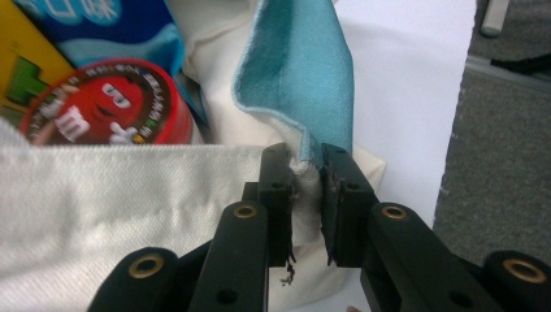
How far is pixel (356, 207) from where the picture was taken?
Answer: 7.6 centimeters
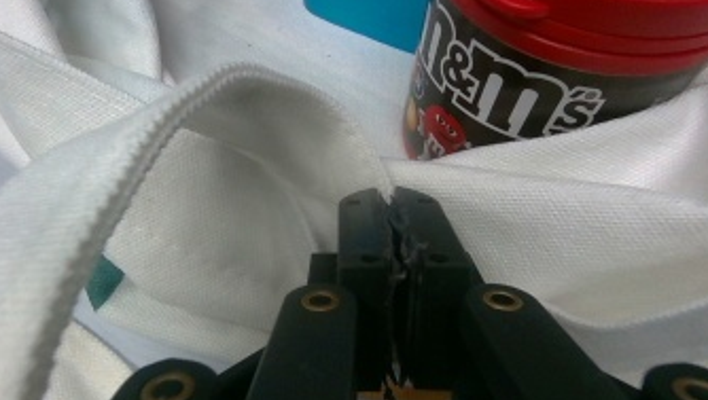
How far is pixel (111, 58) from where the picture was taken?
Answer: 14.6 centimeters
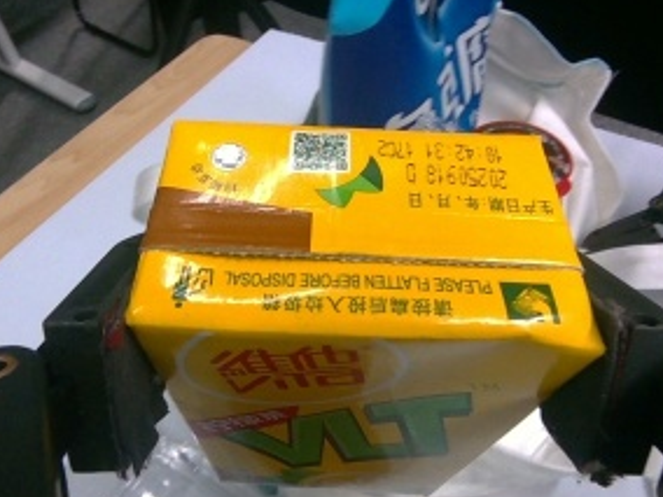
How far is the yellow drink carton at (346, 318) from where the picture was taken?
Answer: 7.1 centimeters
